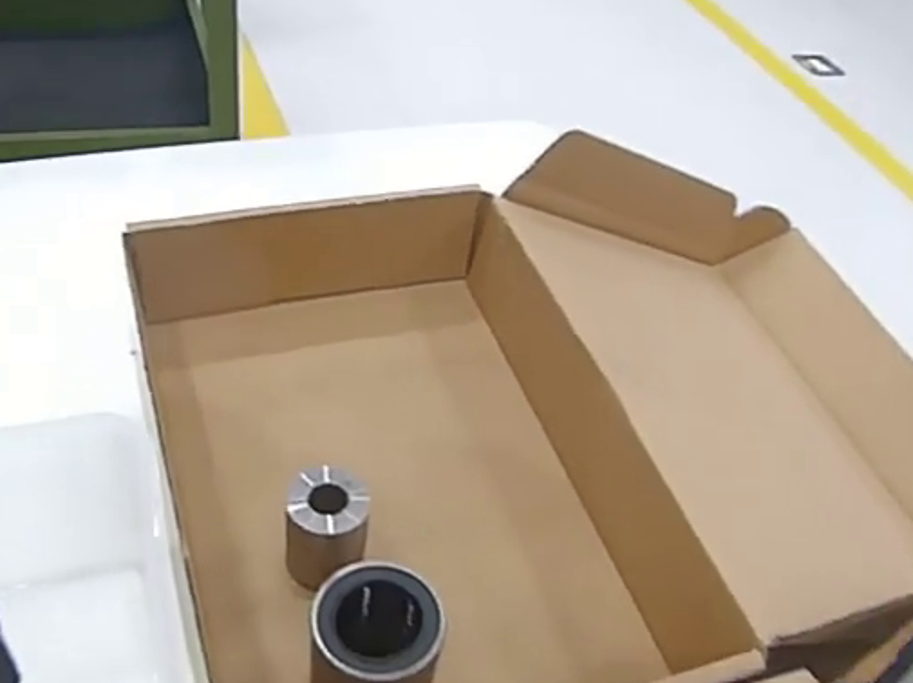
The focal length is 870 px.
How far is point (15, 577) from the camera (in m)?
0.39
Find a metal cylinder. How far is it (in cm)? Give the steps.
Location: (378, 624)
Opposite edges: (311, 657), (438, 657)
Apparent size = 438 − 311 = 127 px
Physical size ≈ 4.7 cm
Distance = focal length × physical size ÷ apparent size = 870 × 4.7 ÷ 127 = 32.2 cm
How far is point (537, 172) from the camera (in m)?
0.51
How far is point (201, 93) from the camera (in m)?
0.98
